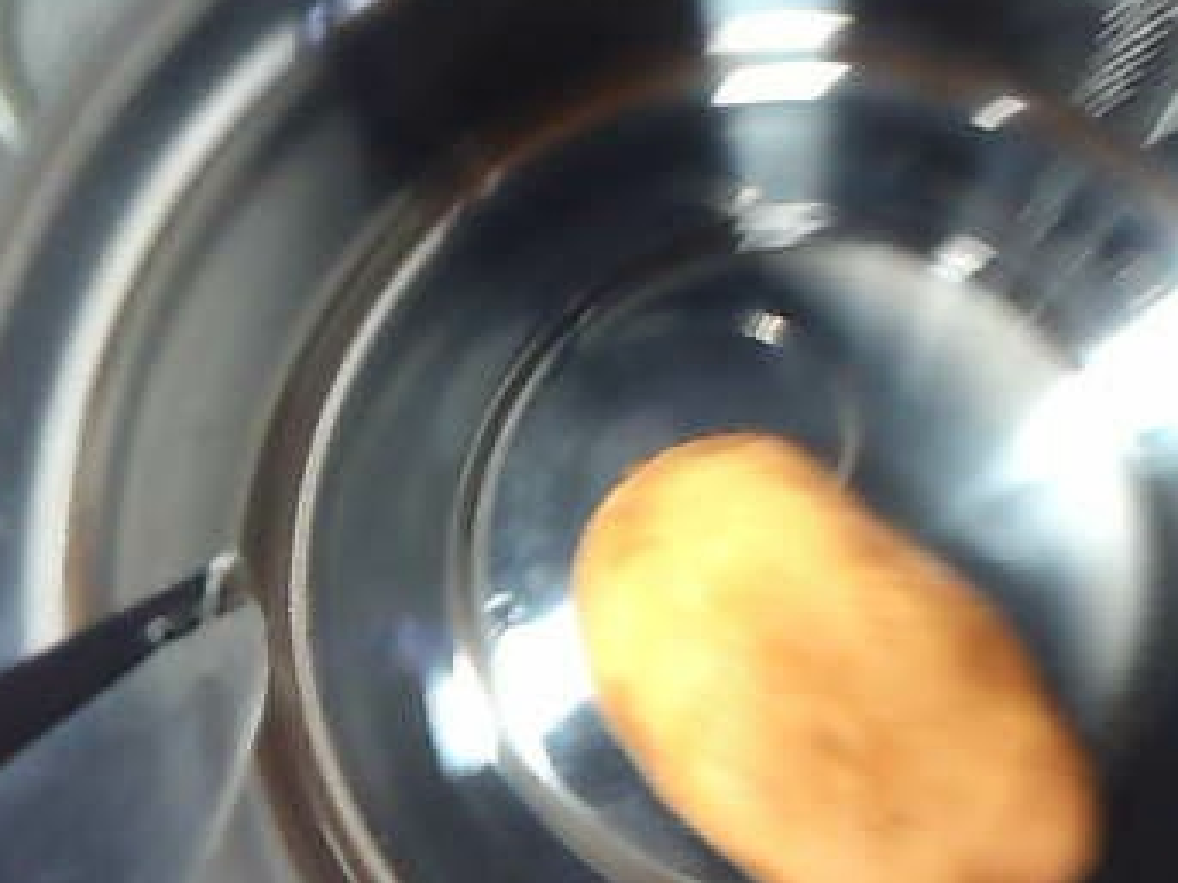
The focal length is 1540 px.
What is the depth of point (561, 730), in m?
0.290
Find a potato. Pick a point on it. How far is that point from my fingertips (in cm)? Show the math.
Where the fingertips would meet: pixel (808, 603), depth ≈ 13.4 cm
Potato: pixel (808, 685), depth ≈ 22.2 cm
Forward = object depth − fingertip depth = 22.2 − 13.4 = 8.8 cm
Right of the fingertips ≈ 0.0 cm
Down from the fingertips ≈ 2.9 cm
Distance = √(forward² + right² + down²) = √(8.8² + 0.0² + 2.9²) = 9.3 cm
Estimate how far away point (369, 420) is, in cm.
28.4
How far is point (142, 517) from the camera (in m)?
0.223
